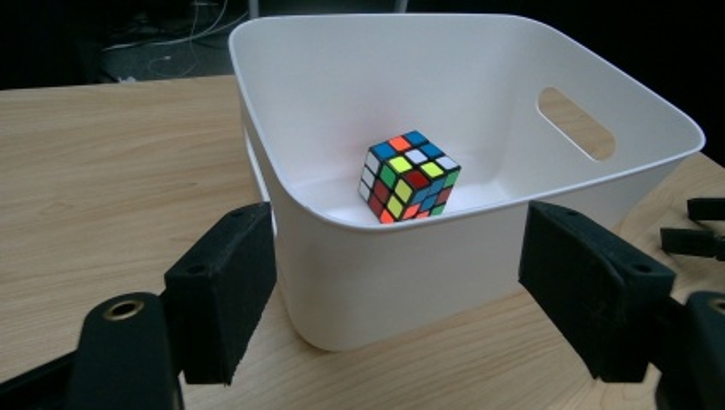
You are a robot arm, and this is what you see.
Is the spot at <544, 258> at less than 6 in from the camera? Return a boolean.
true
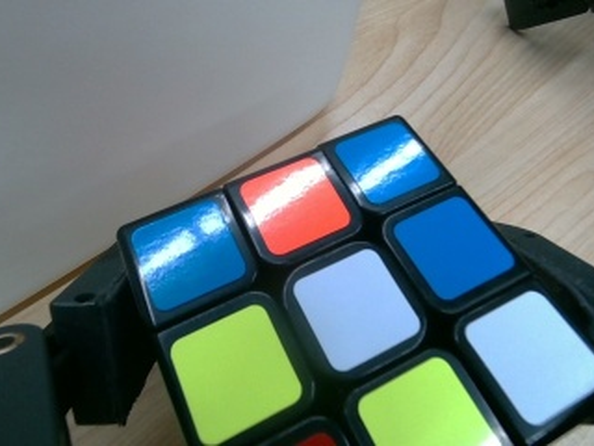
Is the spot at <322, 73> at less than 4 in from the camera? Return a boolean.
false
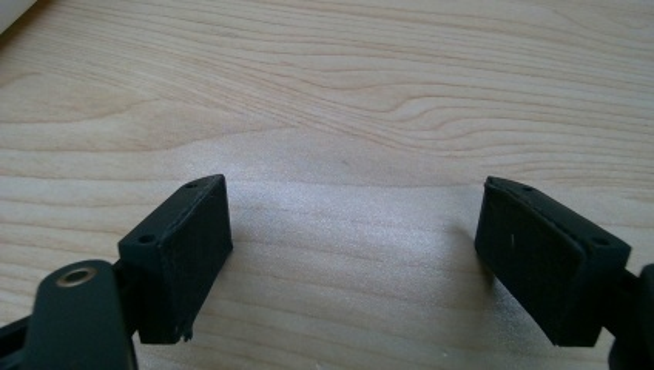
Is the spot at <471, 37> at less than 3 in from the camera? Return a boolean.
false
